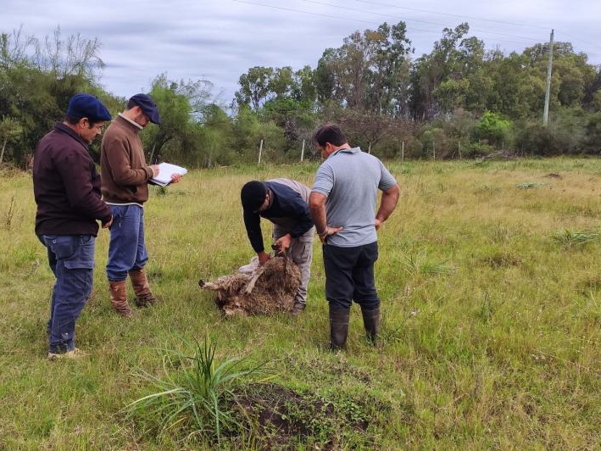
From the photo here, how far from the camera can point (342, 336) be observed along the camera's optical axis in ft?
11.8

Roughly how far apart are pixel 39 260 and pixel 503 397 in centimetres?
516

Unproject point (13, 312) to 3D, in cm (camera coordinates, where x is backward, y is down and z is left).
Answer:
(-420, 78, 257)

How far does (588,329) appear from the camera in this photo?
3.97m

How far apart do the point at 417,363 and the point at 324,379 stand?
31.9 inches

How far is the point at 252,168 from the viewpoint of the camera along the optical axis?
21.0m

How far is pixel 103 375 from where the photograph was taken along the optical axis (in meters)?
3.13

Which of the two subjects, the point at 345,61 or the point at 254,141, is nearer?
the point at 254,141

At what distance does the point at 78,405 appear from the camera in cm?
274

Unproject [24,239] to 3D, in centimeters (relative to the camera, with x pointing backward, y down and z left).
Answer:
(-642, 19, 378)

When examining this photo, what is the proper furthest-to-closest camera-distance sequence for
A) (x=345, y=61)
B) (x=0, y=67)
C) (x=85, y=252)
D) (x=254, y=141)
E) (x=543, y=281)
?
(x=345, y=61) → (x=254, y=141) → (x=0, y=67) → (x=543, y=281) → (x=85, y=252)

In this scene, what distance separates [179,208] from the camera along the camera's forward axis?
30.7 ft

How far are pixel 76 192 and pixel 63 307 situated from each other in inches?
33.4

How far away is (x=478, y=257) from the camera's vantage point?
20.2 feet

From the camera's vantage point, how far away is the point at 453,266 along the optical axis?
18.8 ft

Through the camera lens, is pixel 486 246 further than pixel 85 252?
Yes

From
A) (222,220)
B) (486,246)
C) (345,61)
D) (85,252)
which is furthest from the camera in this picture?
(345,61)

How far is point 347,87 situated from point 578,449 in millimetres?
43323

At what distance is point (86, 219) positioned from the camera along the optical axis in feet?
10.6

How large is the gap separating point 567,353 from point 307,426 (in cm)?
212

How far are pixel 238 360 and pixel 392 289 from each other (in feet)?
7.89

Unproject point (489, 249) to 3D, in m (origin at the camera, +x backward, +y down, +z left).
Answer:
(-6.37, 0.31, -2.41)
